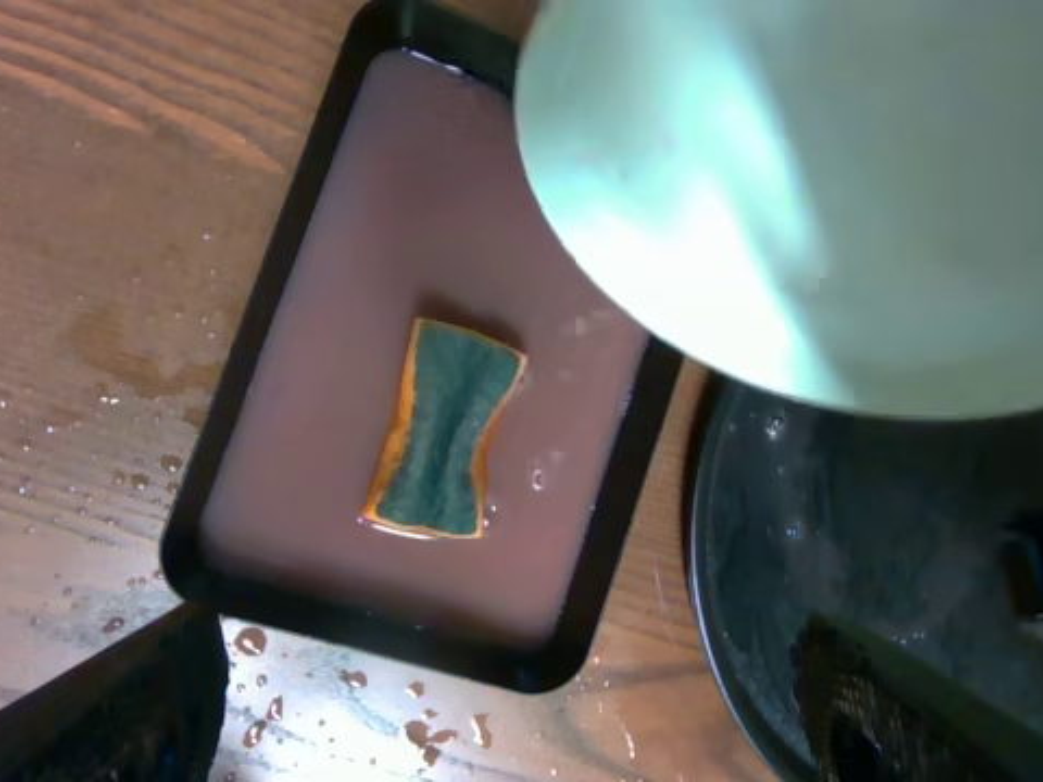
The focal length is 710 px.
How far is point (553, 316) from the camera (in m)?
0.348
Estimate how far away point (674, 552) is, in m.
0.364
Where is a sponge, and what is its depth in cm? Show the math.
Location: (459, 379)
Edges: (420, 534), (474, 333)
Size in pixels = sqrt((474 - 420)^2 + (534 - 333)^2) = 208 px
Actual size: about 9.5 cm
Distance = focal length * actual size / size in pixels = 710 * 9.5 / 208 = 32.4 cm
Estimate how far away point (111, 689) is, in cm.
6.9
